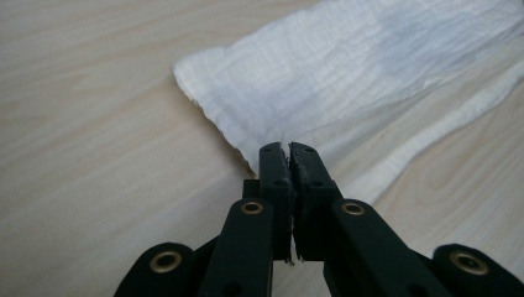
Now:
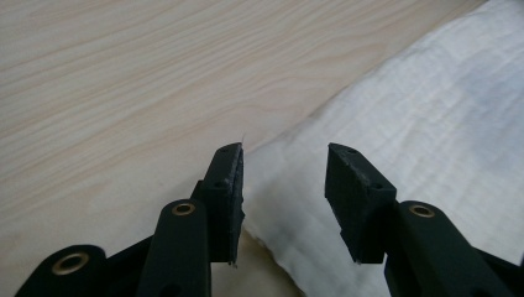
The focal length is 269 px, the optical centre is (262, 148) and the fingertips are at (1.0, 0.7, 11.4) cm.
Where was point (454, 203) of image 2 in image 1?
[355, 95]
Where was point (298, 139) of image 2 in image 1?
[237, 42]
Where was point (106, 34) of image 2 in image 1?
out of view
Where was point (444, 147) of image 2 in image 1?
[357, 60]
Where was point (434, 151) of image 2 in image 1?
[348, 62]
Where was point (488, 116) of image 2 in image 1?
[399, 43]
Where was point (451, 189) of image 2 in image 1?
[355, 86]
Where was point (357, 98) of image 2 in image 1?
[291, 21]
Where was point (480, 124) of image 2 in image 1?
[390, 47]
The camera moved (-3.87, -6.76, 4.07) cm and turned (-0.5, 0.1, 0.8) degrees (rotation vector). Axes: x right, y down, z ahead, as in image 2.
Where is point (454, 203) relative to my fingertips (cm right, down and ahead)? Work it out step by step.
Match in image 1: (355, 95)
Lens distortion: small
Corrected for the turn = (355, 95) rotated by (0.5, -0.1, -0.8) degrees = (354, 91)
Disparity in y = 91 − 203 = -112 px
Pixels from centre = 91 − 148 = -57 px
Depth = (focal length × move down − pixels from centre × move ahead) ÷ disparity = (269 × (-6.76) − (-57) × 4.07) ÷ (-112) = (-1818.44 − (-231.99)) ÷ (-112) = -1586.45 ÷ (-112) = 14.2 cm
Right of the camera = (x − centre x) × depth ÷ focal length = (454 − 262) × 14.2 ÷ 269 = 10.1 cm
Down from the camera = (y − centre y) × depth ÷ focal length = (203 − 148) × 14.2 ÷ 269 = 2.9 cm
From the fingertips = (right, down, depth) − fingertips = (10.1, 2.9, 14.2) − (1.0, 0.7, 11.4) = (9.1, 2.2, 2.8) cm
Would the fingertips close on that exact spot? no
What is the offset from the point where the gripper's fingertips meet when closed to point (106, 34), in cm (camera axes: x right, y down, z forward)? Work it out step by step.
Match in image 1: out of view, so can't triangulate
Depth ≈ 19.4 cm
Right of the camera ≈ -11.3 cm
Down from the camera ≈ -8.4 cm
From the fingertips = (right, down, depth) − fingertips = (-11.3, -8.4, 19.4) − (1.0, 0.7, 11.4) = (-12.3, -9.1, 8.0) cm
Would the fingertips close on that exact spot? no
